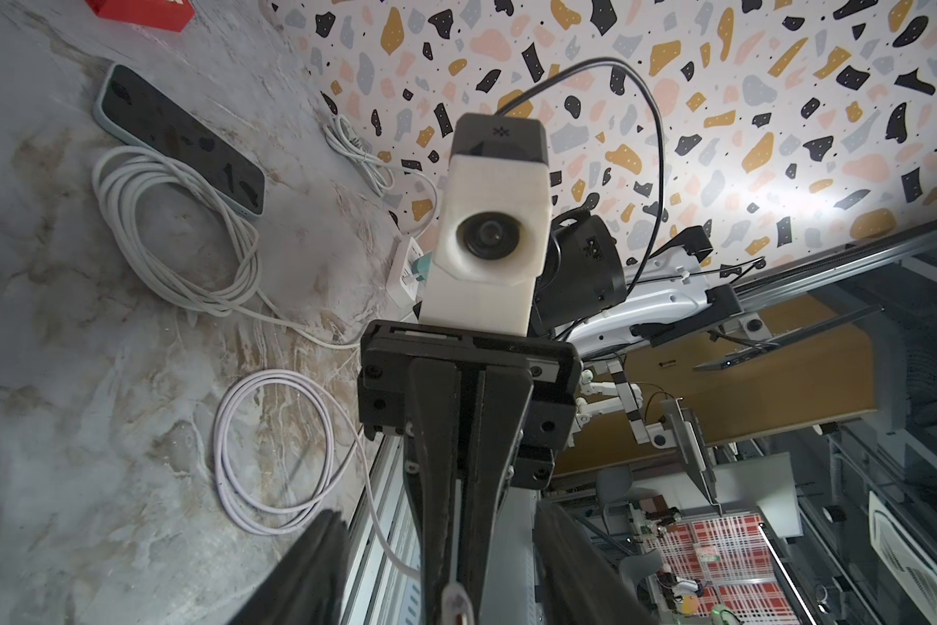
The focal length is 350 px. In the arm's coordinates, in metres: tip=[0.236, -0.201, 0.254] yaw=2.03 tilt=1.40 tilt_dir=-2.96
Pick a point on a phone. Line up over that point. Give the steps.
Phone: at (137, 113)
Spot straight below the gripper: (62, 609)
Offset right in the image ≈ -0.151 m (measured parallel to the ground, though from here the point appears right of the landing spot)
Offset up in the image ≈ 0.313 m
Image right, in the arm's axes = (cos(yaw), sin(yaw)) = (cos(2.03), sin(2.03)) = (-0.443, 0.896)
Image up, in the arm's axes = (-sin(yaw), cos(yaw)) = (-0.896, -0.443)
Move = offset right × image right + offset up × image up = -0.151 × (-0.443, 0.896) + 0.313 × (-0.896, -0.443) = (-0.214, -0.274) m
Goal = tip + move = (0.236, -0.201) + (-0.214, -0.274) = (0.022, -0.475) m
Distance to move = √((-0.214)² + (-0.274)²) = 0.348 m
Already lined up (within 0.02 m)? 0.348 ≥ 0.02, so no
